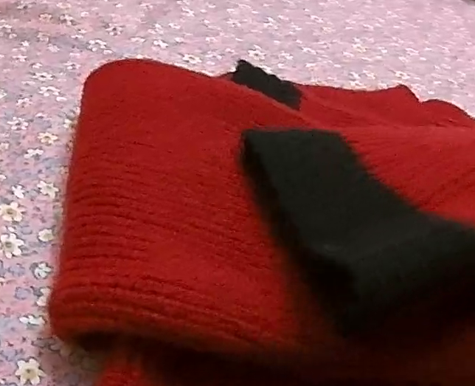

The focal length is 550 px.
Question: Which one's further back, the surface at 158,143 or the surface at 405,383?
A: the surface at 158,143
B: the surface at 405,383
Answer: A

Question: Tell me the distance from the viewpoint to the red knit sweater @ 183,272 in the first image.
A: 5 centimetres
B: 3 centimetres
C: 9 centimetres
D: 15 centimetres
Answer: D

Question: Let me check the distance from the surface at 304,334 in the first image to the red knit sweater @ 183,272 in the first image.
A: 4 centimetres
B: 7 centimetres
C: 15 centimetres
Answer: A

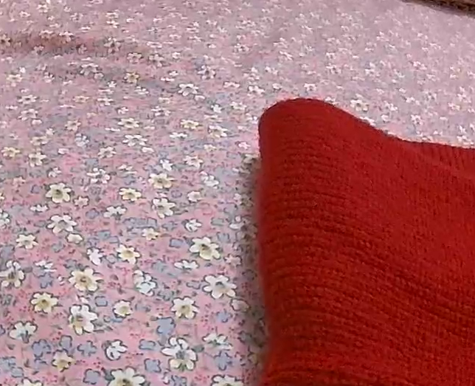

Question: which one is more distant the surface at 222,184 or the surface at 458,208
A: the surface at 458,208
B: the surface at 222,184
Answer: B

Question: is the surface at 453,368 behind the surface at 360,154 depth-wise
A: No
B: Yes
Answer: A

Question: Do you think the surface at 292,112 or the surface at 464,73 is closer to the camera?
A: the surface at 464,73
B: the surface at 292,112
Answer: B

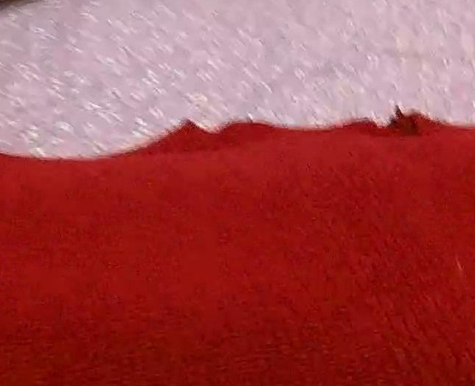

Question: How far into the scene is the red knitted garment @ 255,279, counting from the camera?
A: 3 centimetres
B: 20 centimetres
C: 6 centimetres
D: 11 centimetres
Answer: B

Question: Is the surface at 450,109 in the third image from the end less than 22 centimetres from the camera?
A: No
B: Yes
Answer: A

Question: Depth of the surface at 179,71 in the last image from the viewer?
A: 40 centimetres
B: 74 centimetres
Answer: A

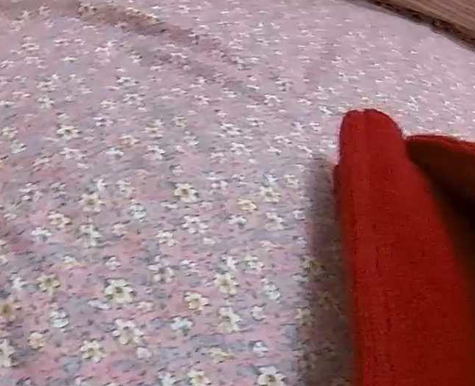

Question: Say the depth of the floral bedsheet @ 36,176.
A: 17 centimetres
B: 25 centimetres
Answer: B

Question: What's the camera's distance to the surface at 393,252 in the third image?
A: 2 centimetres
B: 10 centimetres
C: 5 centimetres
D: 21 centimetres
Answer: D

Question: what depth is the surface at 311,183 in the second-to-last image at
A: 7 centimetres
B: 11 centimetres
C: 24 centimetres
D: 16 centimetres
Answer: C

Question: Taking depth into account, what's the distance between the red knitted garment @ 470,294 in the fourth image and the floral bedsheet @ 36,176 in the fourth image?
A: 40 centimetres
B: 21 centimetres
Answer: B

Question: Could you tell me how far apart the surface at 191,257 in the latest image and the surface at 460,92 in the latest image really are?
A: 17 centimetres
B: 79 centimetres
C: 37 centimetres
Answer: C

